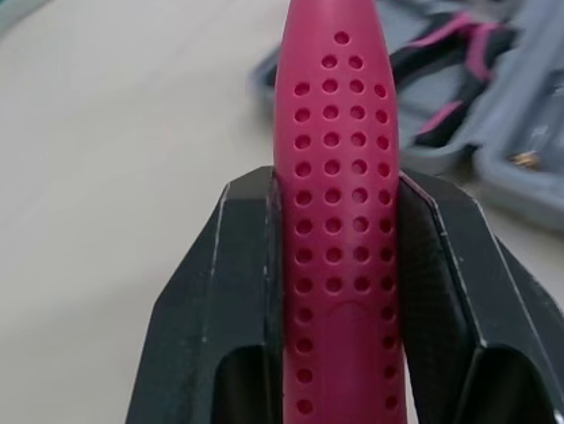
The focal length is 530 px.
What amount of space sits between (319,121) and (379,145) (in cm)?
1.1

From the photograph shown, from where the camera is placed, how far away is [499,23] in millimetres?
291

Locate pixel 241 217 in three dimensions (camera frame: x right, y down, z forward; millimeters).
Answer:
(-5, 1, 71)

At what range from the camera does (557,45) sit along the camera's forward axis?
0.903 feet

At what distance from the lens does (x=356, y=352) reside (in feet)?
0.26

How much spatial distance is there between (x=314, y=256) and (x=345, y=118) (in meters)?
0.02

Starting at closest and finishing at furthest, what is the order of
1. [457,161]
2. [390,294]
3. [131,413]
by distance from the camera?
[131,413] → [390,294] → [457,161]

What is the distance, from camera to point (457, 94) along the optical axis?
0.892 ft

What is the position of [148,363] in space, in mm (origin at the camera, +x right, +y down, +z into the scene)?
(-14, 16, 58)

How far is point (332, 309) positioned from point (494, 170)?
7.35 inches

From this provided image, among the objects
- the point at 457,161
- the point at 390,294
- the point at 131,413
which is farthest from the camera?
the point at 457,161

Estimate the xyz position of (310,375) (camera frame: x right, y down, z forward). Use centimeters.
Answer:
(0.4, 2.5, 8.2)

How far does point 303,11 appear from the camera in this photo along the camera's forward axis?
0.309 feet

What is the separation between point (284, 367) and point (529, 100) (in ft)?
0.76

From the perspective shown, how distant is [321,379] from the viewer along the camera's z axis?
80 mm

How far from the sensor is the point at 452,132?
0.26 meters

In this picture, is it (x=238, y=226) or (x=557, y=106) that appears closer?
(x=238, y=226)

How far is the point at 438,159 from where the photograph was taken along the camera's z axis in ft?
0.82

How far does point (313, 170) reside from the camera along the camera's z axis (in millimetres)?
84

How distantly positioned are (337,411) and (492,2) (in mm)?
296

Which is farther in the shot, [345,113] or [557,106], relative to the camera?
[557,106]
